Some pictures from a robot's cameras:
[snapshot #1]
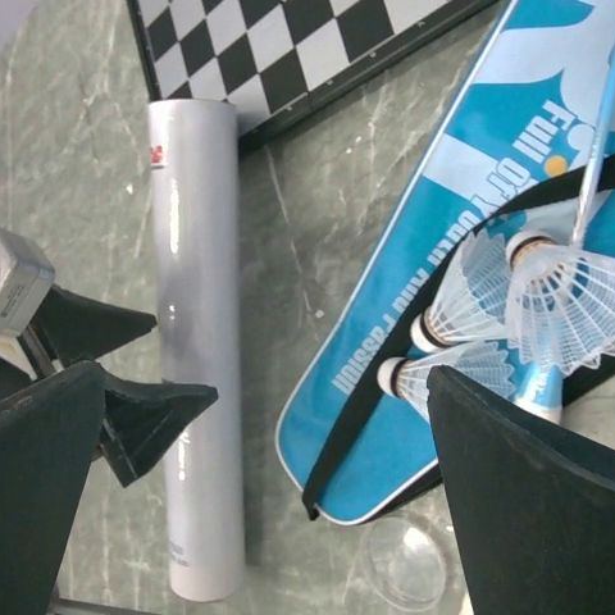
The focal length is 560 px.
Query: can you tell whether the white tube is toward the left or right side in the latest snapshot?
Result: left
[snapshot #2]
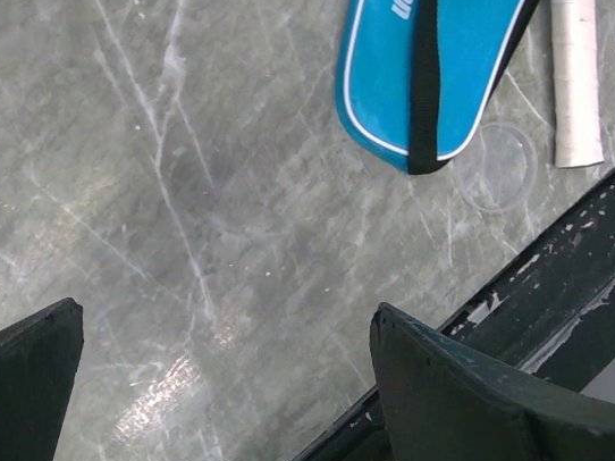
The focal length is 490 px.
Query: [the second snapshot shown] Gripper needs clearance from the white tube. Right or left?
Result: left
